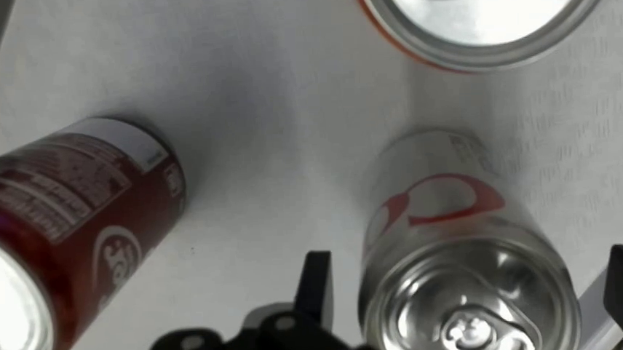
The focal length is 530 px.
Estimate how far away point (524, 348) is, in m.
0.134
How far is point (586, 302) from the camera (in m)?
0.245
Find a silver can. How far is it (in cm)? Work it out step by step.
Pixel: (474, 12)
Edges: (367, 13), (588, 13)
Apparent size = 588 − 367 = 221 px
Actual size ≈ 4.4 cm
Distance from the camera = focal length × actual size / apparent size = 530 × 4.4 / 221 = 10.6 cm
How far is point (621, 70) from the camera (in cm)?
20.9
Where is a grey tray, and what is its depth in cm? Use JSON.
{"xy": [222, 46], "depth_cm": 20.7}
